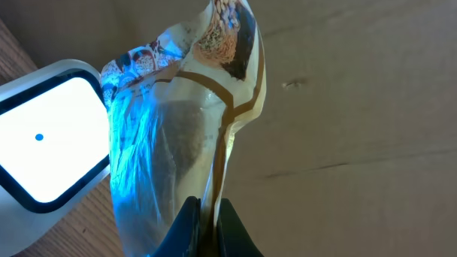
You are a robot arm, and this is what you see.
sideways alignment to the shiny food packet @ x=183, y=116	0.5 inches left
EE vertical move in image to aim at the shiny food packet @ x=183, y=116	up
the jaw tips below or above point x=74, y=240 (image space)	above
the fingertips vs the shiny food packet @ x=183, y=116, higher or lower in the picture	lower
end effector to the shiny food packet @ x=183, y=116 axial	1.1 inches
